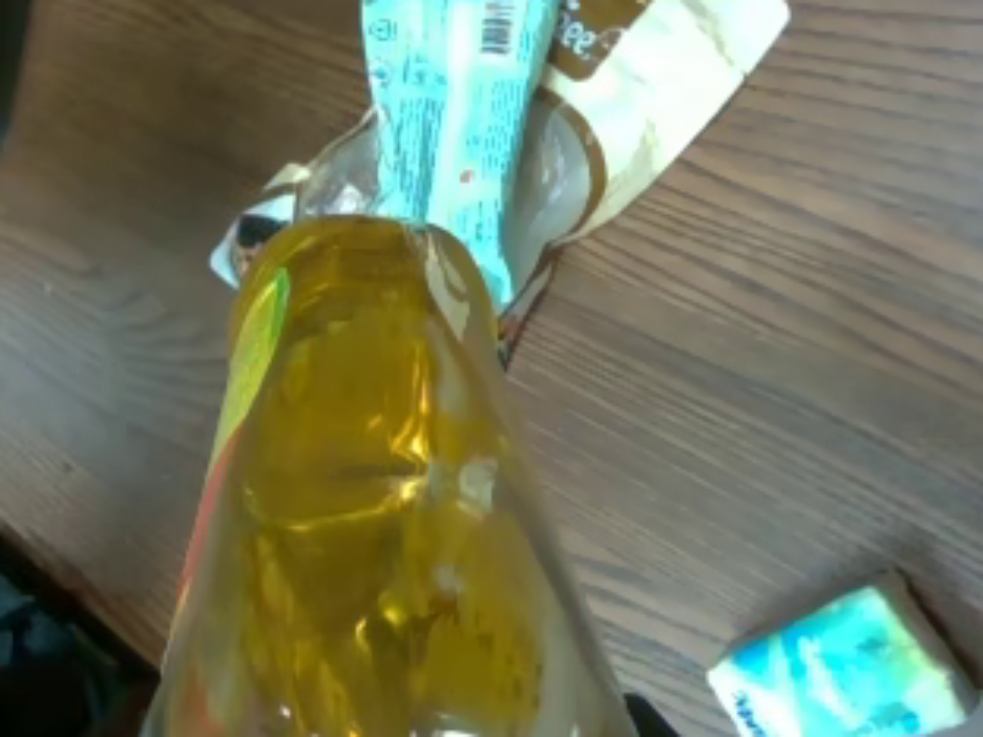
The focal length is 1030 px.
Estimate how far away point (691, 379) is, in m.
0.393
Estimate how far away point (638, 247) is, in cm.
40.2
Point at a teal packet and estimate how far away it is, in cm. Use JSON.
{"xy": [839, 688], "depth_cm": 33.9}
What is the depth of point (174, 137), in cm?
55.2
